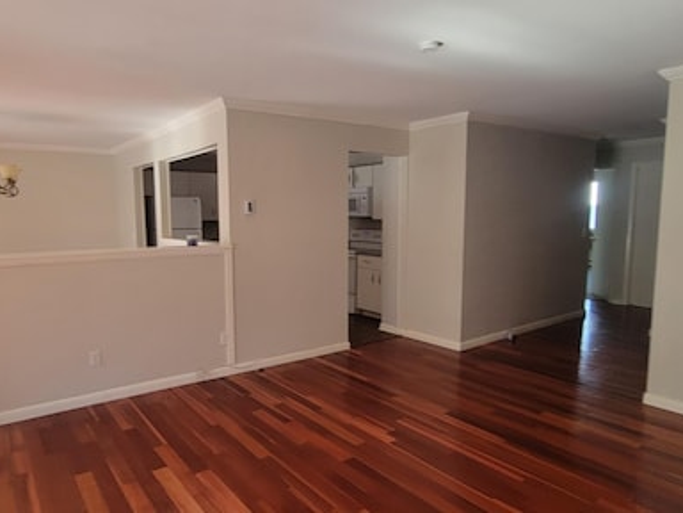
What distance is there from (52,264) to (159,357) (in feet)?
3.50

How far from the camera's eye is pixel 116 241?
6729 mm

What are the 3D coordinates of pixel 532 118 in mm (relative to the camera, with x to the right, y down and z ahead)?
(1837, -1344, 4966)

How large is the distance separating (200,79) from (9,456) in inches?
101

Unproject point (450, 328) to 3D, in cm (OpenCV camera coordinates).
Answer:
(105, 71, 493)

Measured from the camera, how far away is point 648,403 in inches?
142

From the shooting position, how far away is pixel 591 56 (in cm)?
297

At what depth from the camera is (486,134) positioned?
192 inches

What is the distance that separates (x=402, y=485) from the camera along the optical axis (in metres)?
2.49

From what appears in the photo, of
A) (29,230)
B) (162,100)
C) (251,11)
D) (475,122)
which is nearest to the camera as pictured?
(251,11)

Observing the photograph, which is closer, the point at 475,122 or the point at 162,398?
the point at 162,398

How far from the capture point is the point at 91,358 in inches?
133

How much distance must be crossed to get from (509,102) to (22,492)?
428cm

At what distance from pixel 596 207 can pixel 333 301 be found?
16.0 feet

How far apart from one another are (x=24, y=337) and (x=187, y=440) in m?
1.35

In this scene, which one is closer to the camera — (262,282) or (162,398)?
(162,398)

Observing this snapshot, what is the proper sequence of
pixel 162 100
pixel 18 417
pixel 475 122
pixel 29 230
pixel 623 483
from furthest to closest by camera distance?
1. pixel 29 230
2. pixel 475 122
3. pixel 162 100
4. pixel 18 417
5. pixel 623 483

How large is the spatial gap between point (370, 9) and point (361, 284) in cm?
427

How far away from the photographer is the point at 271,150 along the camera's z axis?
4089mm

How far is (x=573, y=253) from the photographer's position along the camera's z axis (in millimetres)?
6110

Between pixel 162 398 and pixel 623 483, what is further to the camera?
pixel 162 398

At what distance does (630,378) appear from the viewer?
4170 mm

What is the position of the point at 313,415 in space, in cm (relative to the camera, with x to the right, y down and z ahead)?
(-20, 107, 328)
